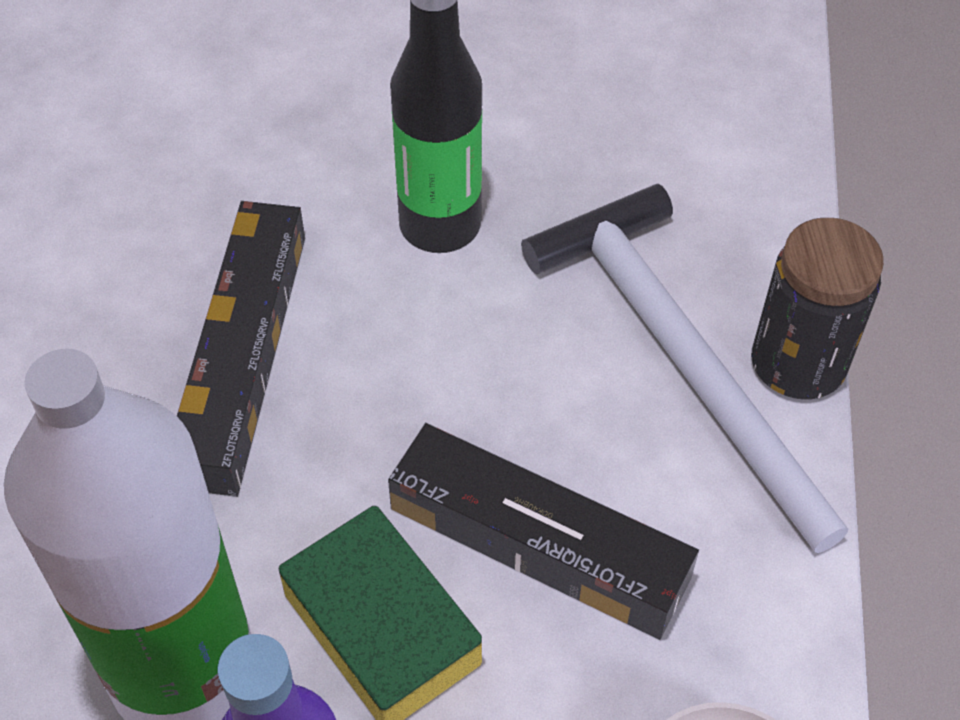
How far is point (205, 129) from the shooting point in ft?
3.643

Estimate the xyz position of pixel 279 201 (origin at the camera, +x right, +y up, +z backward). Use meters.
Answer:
(-0.147, 0.116, -1.070)

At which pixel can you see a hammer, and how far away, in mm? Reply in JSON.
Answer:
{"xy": [687, 348], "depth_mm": 968}

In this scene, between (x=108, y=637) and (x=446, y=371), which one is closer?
(x=108, y=637)

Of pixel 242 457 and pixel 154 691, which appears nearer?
pixel 154 691

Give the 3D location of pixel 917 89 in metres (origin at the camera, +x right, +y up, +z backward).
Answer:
(0.695, 0.429, -2.316)

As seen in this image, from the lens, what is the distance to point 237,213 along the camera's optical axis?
1016 millimetres

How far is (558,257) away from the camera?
40.15 inches

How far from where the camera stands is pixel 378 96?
1131 mm

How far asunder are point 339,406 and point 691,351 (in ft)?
0.776

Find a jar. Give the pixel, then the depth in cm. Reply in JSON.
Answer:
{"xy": [817, 307], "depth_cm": 89.0}

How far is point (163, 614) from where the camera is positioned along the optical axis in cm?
71.2

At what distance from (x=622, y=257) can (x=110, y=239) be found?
367 millimetres

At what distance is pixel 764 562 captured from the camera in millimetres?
907

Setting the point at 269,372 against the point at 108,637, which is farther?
the point at 269,372

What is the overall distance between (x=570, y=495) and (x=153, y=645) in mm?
275

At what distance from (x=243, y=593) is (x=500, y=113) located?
434mm

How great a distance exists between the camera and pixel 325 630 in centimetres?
83.9

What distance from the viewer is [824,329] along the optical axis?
90.2 centimetres
